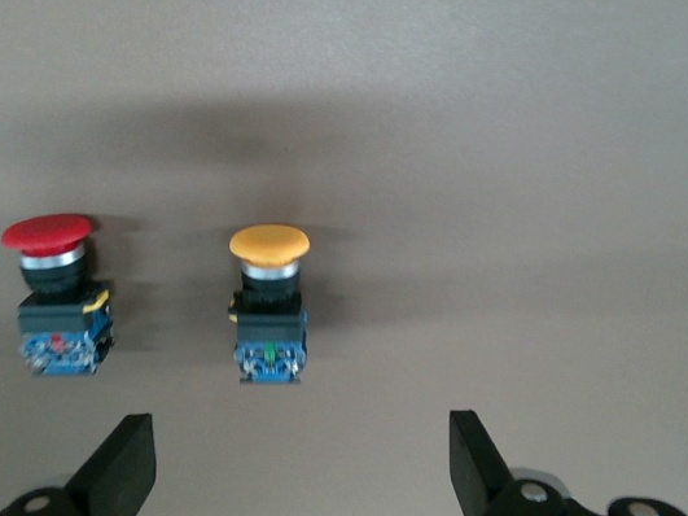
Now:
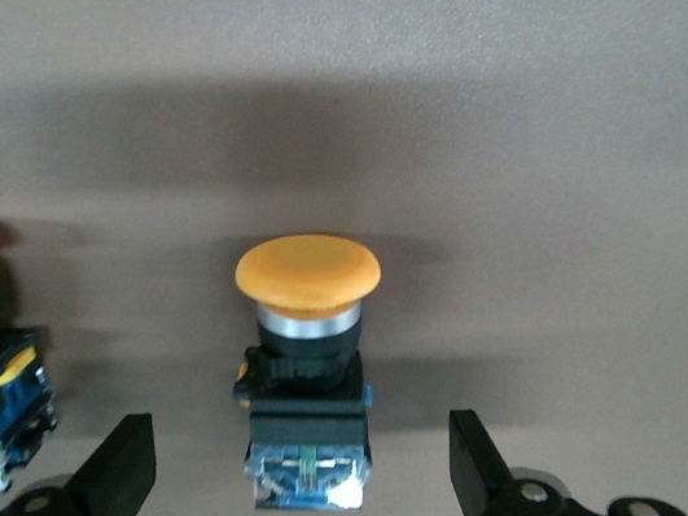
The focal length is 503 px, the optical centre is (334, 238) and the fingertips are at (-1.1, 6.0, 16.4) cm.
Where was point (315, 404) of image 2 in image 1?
[273, 317]
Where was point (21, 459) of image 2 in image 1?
[99, 358]
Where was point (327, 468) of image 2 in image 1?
[280, 356]
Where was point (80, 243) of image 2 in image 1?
[136, 229]
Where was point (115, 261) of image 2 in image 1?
[157, 240]
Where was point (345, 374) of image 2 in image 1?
[290, 300]
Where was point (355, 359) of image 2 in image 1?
[298, 296]
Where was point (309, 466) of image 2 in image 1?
[270, 355]
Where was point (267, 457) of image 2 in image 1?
[246, 349]
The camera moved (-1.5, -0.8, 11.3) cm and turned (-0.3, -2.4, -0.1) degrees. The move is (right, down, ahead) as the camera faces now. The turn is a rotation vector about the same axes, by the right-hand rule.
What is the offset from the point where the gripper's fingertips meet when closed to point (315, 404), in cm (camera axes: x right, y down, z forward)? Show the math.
Match in image 1: (273, 317)
Lens distortion: small
Without the rotation = (273, 317) rotated by (0.3, 2.4, 0.1) degrees = (294, 314)
Parallax in y = 314 − 404 = -90 px
Pixels from centre = 314 − 238 = 76 px
Depth = (focal length × move down − pixels from centre × move ahead) / parallax = (503 × (-0.8) − 76 × 11.3) / (-90) = (-402.4 − 858.8) / (-90) = -1261.2 / (-90) = 14.0 cm
Right of the camera = (x − centre x) × depth / focal length = (315 − 334) × 14.0 / 503 = -0.5 cm
Down from the camera = (y − centre y) × depth / focal length = (404 − 238) × 14.0 / 503 = 4.6 cm
Offset = (right, down, depth) − fingertips = (-0.5, 4.6, 14.0) − (-1.1, 6.0, 16.4) = (0.6, -1.4, -2.4) cm
Between the fingers? maybe
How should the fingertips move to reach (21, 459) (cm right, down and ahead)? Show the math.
Match in image 1: (99, 358)
Lens distortion: small
Without the rotation = (99, 358) rotated by (0.3, 2.4, 0.1) degrees = (124, 353)
Parallax in y = 353 − 459 = -106 px
Pixels from centre = 353 − 238 = 115 px
Depth = (focal length × move down − pixels from centre × move ahead) / parallax = (503 × (-0.8) − 115 × 11.3) / (-106) = (-402.4 − 1299.5) / (-106) = -1701.9 / (-106) = 16.1 cm
Right of the camera ≈ -10.2 cm
Down from the camera ≈ 7.1 cm
Offset = (right, down, depth) − fingertips = (-10.2, 7.1, 16.1) − (-1.1, 6.0, 16.4) = (-9.1, 1.1, -0.3) cm
Between the fingers? no
